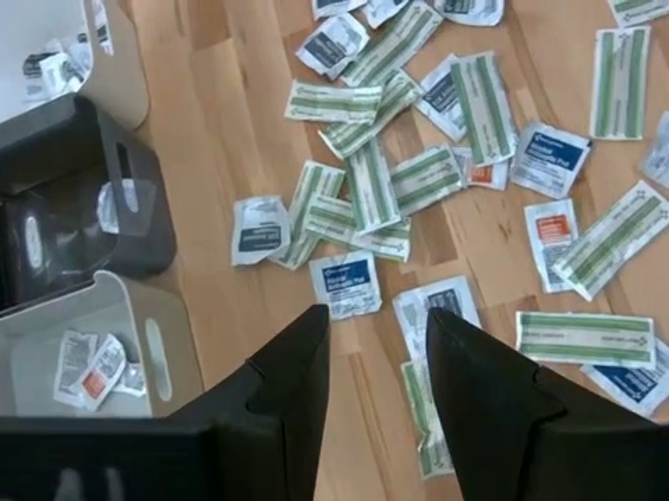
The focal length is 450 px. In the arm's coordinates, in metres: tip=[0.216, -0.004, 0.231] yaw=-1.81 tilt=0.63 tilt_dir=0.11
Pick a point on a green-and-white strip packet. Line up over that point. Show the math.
Green-and-white strip packet: at (641, 215)
Going straight down, the gripper lands at: (437, 352)
Gap right in the picture ≈ 0.144 m
Gap up in the picture ≈ 0.092 m
Picture right, in the arm's axes = (cos(yaw), sin(yaw)) = (cos(-1.81), sin(-1.81)) = (-0.237, -0.972)
Picture up, in the arm's axes = (-sin(yaw), cos(yaw)) = (0.972, -0.237)
Move = gap right × picture right + gap up × picture up = 0.144 × (-0.237, -0.972) + 0.092 × (0.972, -0.237) = (0.055, -0.162) m
Target = tip + move = (0.216, -0.004) + (0.055, -0.162) = (0.271, -0.166) m
Distance to move = √(0.055² + (-0.162)²) = 0.171 m
Lined up before the move (within 0.02 m)? 0.171 ≥ 0.02, so no
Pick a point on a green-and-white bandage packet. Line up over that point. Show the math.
Green-and-white bandage packet: at (623, 43)
Going straight down, the gripper lands at: (437, 352)
Gap right in the picture ≈ 0.147 m
Gap up in the picture ≈ 0.221 m
Picture right, in the arm's axes = (cos(yaw), sin(yaw)) = (cos(-1.81), sin(-1.81)) = (-0.237, -0.972)
Picture up, in the arm's axes = (-sin(yaw), cos(yaw)) = (0.972, -0.237)
Move = gap right × picture right + gap up × picture up = 0.147 × (-0.237, -0.972) + 0.221 × (0.972, -0.237) = (0.180, -0.195) m
Target = tip + move = (0.216, -0.004) + (0.180, -0.195) = (0.396, -0.199) m
Distance to move = √(0.180² + (-0.195)²) = 0.265 m
Lined up before the move (within 0.02 m)? 0.265 ≥ 0.02, so no
